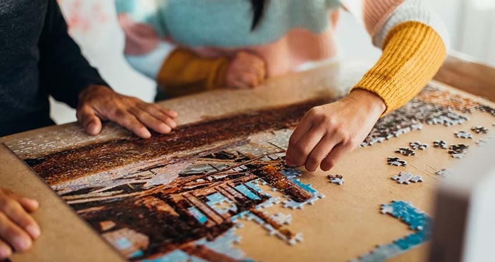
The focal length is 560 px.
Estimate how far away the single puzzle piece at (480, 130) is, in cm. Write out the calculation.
Edge pixels: (470, 130), (488, 129)
Physical span ≈ 3.9 cm
Span in pixels = √((488 - 470)² + (130 - 129)²) = 18 px
Depth = focal length × physical span / span in pixels = 560 × 3.9 / 18 = 121.3 cm
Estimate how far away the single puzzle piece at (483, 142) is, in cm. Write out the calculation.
Edge pixels: (475, 144), (490, 138)
Physical span ≈ 3.4 cm
Span in pixels = √((490 - 475)² + (144 - 138)²) = 16 px
Depth = focal length × physical span / span in pixels = 560 × 3.4 / 16 = 119.0 cm
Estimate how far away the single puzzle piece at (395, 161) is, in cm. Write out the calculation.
Edge pixels: (386, 160), (407, 163)
Physical span ≈ 4.1 cm
Span in pixels = √((407 - 386)² + (163 - 160)²) = 21 px
Depth = focal length × physical span / span in pixels = 560 × 4.1 / 21 = 109.3 cm
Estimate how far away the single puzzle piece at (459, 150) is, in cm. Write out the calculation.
Edge pixels: (448, 148), (468, 148)
Physical span ≈ 4.1 cm
Span in pixels = 468 - 448 = 20 px
Depth = focal length × physical span / span in pixels = 560 × 4.1 / 20 = 114.8 cm
